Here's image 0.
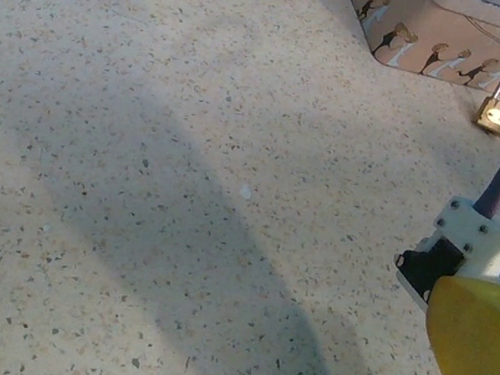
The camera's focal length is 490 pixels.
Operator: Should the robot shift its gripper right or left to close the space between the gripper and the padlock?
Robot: right
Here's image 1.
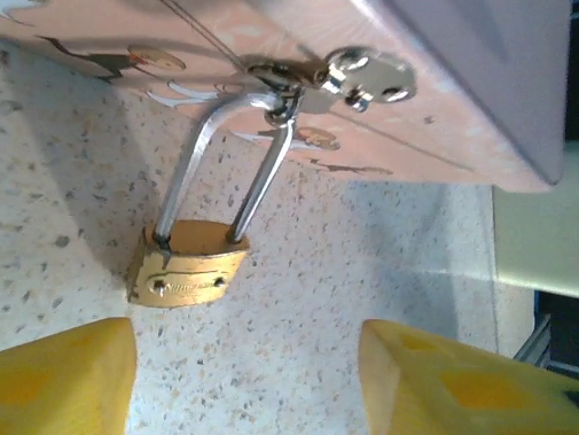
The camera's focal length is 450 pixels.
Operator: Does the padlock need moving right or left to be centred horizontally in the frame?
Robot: right
